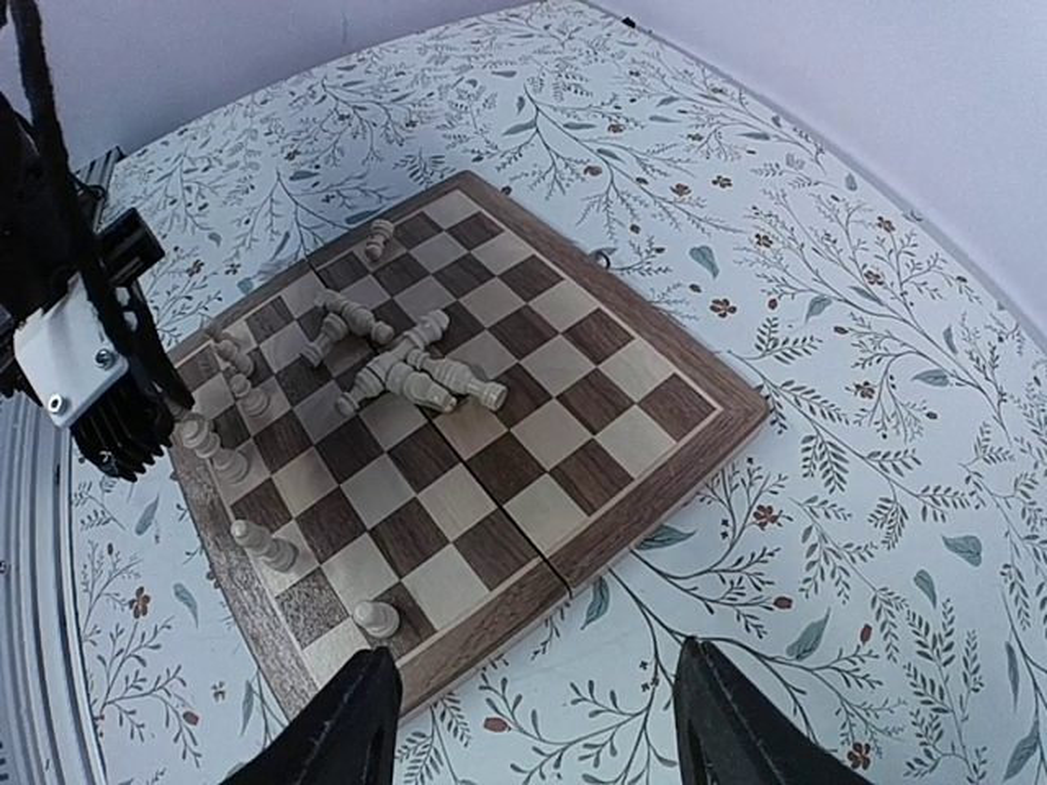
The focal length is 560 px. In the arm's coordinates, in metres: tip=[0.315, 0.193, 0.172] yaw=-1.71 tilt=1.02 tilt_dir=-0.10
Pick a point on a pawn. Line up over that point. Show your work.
Pawn: at (377, 617)
Going straight down, the gripper lands at: (554, 698)
Gap right in the image ≈ -0.076 m
Gap up in the image ≈ 0.034 m
Image right, in the arm's axes = (cos(yaw), sin(yaw)) = (cos(-1.71), sin(-1.71)) = (-0.139, -0.990)
Image up, in the arm's axes = (-sin(yaw), cos(yaw)) = (0.990, -0.139)
Move = gap right × image right + gap up × image up = -0.076 × (-0.139, -0.990) + 0.034 × (0.990, -0.139) = (0.044, 0.071) m
Goal = tip + move = (0.315, 0.193) + (0.044, 0.071) = (0.359, 0.264) m
Distance to move = √(0.044² + 0.071²) = 0.084 m
Lined up already (within 0.02 m)? 0.084 ≥ 0.02, so no
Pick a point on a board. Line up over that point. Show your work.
Board: at (467, 519)
Going straight down, the gripper lands at: (554, 698)
Gap right in the image ≈ -0.038 m
Gap up in the image ≈ 0.083 m
Image right, in the arm's axes = (cos(yaw), sin(yaw)) = (cos(-1.71), sin(-1.71)) = (-0.139, -0.990)
Image up, in the arm's axes = (-sin(yaw), cos(yaw)) = (0.990, -0.139)
Move = gap right × image right + gap up × image up = -0.038 × (-0.139, -0.990) + 0.083 × (0.990, -0.139) = (0.087, 0.026) m
Goal = tip + move = (0.315, 0.193) + (0.087, 0.026) = (0.402, 0.219) m
Distance to move = √(0.087² + 0.026²) = 0.091 m
Lined up already (within 0.02 m)? 0.091 ≥ 0.02, so no
